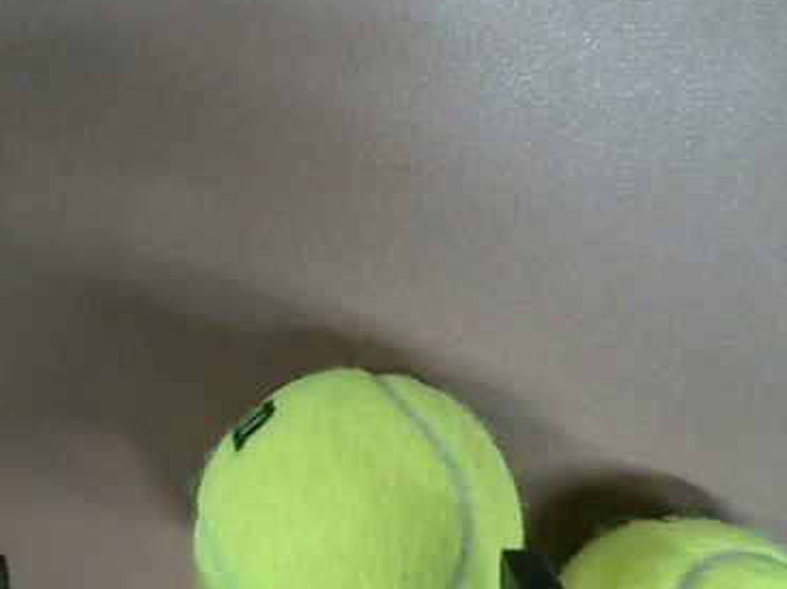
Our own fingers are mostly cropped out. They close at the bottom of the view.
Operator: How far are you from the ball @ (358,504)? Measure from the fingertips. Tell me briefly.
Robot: The ball @ (358,504) sits 1.6 inches from the gripper's fingertips.
